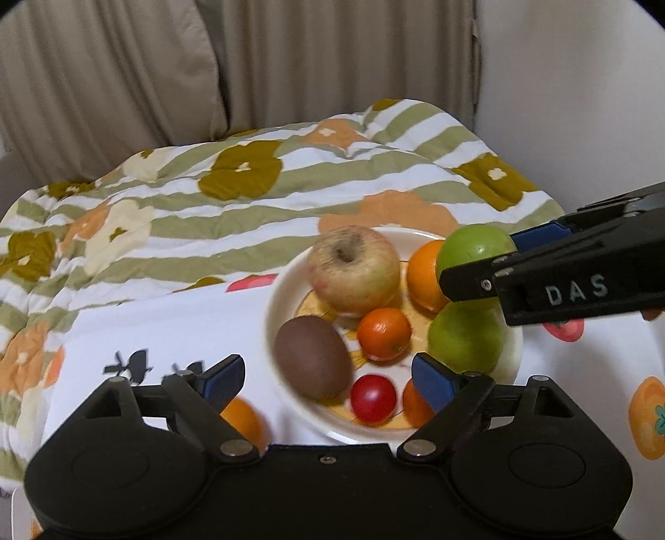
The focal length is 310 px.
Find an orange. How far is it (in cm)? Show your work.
Position in the image: (384, 330)
Endpoints: (360, 345), (408, 321)
Size in the image = √((408 - 360)² + (345 - 321)²) = 54 px
Physical size ≈ 3.8 cm
Depth = focal length × physical size / size in the image = 310 × 3.8 / 54 = 21.8 cm
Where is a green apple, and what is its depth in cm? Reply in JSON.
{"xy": [465, 338], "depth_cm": 18.5}
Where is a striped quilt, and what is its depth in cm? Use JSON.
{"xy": [227, 210], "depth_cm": 70.7}
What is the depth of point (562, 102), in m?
0.608
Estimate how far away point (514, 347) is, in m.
0.193
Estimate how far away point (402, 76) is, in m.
1.026
